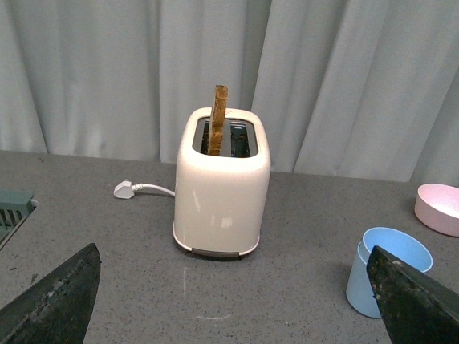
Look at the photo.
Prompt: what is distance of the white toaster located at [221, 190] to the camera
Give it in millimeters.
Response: The depth is 414 millimeters.

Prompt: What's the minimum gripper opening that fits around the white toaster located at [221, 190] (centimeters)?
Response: 12 centimeters or so.

